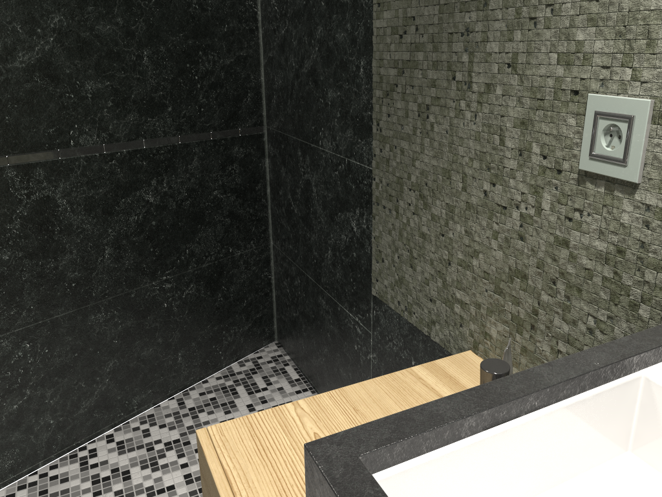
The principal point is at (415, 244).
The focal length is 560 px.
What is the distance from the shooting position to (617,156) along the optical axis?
91 centimetres

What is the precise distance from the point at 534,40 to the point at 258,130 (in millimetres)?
1719

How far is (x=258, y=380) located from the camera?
8.29 feet

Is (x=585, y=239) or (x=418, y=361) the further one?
(x=418, y=361)

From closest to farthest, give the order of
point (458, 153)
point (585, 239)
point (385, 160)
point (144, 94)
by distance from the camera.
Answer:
point (585, 239) → point (458, 153) → point (385, 160) → point (144, 94)

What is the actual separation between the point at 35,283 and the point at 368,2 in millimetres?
1383

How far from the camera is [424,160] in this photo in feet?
4.70

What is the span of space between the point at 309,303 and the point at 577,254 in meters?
1.53

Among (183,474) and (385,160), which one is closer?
(385,160)

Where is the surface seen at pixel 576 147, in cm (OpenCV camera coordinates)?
(29, -17, 100)

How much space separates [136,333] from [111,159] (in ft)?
2.22

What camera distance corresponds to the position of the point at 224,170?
2.38 meters

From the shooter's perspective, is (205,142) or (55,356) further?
(205,142)

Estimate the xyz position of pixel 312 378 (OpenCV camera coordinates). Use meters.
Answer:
(-0.45, 0.58, 2.46)

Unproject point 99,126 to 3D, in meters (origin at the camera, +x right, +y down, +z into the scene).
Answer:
(-1.06, -0.40, 1.90)

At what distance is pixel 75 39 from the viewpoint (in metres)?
1.78

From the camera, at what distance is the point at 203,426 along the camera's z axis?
2.21 m

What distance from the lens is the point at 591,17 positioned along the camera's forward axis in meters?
0.93

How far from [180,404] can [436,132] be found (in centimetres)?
169

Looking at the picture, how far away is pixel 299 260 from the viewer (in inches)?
94.1

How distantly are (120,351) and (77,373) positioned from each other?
0.16m

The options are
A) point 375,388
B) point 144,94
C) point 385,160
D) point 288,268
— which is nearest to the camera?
point 375,388

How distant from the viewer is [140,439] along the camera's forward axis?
2.12 metres
